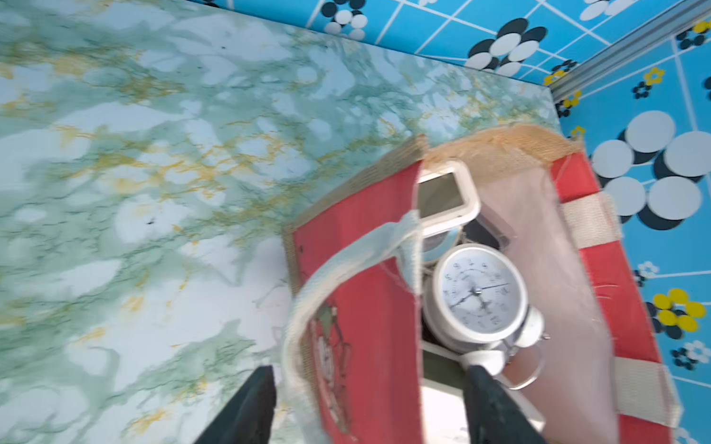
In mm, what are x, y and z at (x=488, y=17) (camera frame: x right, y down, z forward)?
(222, -320, 508)

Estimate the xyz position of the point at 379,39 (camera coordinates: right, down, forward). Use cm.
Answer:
(4.1, -28.2, 50.8)

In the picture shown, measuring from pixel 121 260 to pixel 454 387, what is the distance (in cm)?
30.2

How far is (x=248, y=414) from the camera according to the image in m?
0.077

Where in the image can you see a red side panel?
(366,290)

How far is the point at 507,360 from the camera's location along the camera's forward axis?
26.9cm

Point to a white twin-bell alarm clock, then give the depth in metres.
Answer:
(477, 292), 0.271 metres

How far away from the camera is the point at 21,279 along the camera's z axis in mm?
266

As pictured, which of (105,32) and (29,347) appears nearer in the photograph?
(29,347)

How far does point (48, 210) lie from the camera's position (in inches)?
11.08

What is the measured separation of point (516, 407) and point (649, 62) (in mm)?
840

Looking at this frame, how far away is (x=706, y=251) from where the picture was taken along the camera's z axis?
55.5cm

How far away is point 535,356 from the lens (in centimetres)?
26.9

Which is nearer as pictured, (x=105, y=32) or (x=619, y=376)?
(x=619, y=376)

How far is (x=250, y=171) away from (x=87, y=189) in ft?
0.481

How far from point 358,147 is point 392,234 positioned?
12.10 inches

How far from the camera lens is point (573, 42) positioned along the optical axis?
1.998ft

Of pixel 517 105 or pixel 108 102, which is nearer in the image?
pixel 108 102

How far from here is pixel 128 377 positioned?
0.937 ft
